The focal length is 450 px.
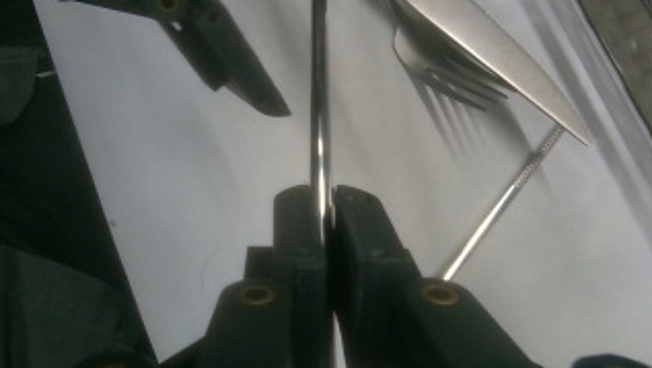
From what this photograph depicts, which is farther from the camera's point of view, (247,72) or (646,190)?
(646,190)

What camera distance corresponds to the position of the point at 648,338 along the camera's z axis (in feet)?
0.679

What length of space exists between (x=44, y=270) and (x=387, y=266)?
227 millimetres

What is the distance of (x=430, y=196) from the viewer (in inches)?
8.12

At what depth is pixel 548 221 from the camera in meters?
0.211

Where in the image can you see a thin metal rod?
(319, 77)

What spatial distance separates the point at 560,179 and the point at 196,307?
17.3cm

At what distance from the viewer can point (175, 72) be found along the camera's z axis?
0.202 meters

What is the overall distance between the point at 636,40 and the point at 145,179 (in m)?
0.223

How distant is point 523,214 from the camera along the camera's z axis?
210 millimetres

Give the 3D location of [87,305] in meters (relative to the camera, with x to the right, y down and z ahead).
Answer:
(-0.127, 0.065, 0.226)

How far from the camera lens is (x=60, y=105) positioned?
25.7cm

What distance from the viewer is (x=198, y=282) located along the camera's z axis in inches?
7.37

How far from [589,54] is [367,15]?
0.354ft

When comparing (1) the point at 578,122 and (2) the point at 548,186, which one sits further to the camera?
(2) the point at 548,186

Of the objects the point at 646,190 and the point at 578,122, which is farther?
the point at 646,190

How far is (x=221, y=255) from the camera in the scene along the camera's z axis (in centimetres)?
19.0

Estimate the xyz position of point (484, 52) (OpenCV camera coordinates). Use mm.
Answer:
(67, -56, 199)
